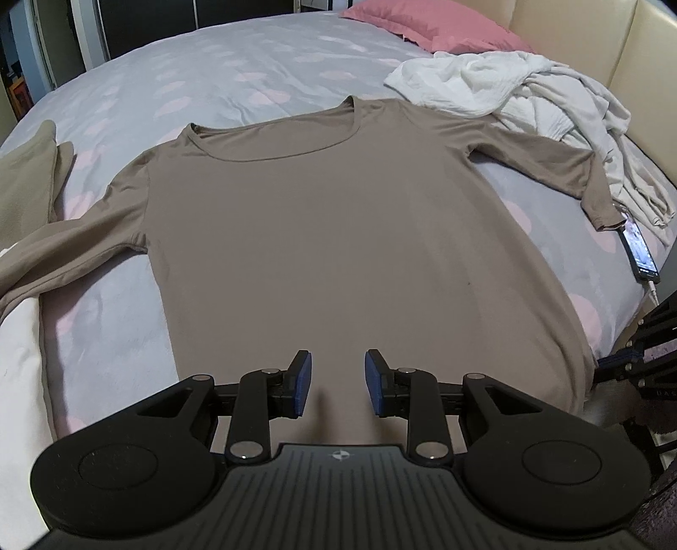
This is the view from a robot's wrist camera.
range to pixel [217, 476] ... 5.1 cm
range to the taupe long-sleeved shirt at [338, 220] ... 29.3 cm
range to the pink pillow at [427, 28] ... 77.1 cm
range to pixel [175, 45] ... 81.6 cm
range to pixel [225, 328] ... 22.6 cm
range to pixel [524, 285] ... 26.6 cm
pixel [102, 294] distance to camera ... 23.5 cm
